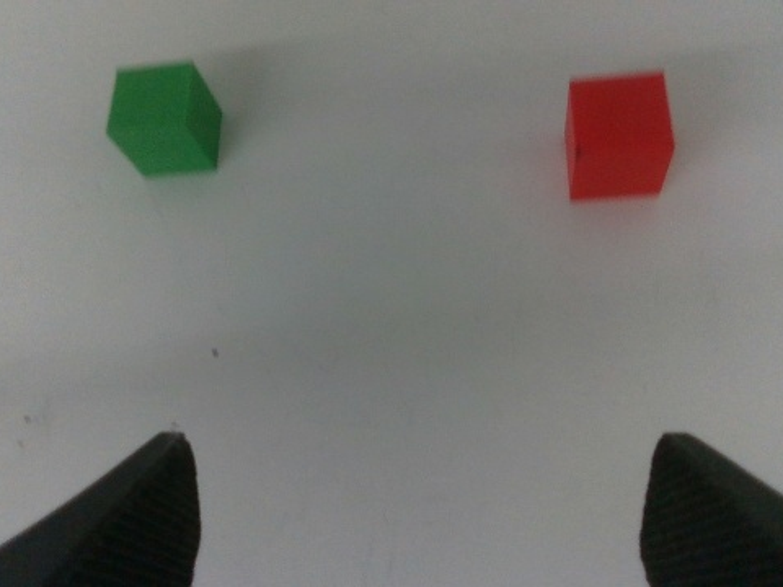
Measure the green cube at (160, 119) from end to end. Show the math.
Physical size ~ 7.2 cm
Endpoints: (107, 125), (221, 113)
Apparent size = sqrt((221 - 107)**2 + (125 - 113)**2) = 115 px
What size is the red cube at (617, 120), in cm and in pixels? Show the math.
Physical size ~ 6.4 cm
Endpoints: (615, 78), (622, 195)
Apparent size = sqrt((622 - 615)**2 + (195 - 78)**2) = 117 px
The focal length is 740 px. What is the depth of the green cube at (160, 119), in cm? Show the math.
Depth = focal length * physical size / apparent size = 740 * 7.2 / 115 = 46.3 cm
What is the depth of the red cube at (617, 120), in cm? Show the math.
Depth = focal length * physical size / apparent size = 740 * 6.4 / 117 = 40.5 cm
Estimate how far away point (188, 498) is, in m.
0.113
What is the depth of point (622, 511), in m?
0.366
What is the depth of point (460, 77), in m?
0.472
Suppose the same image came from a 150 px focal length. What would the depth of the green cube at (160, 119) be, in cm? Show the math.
Depth = focal length * physical size / apparent size = 150 * 7.2 / 115 = 9.4 cm
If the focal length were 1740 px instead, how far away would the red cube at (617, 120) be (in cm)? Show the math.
Depth = focal length * physical size / apparent size = 1740 * 6.4 / 117 = 95.2 cm
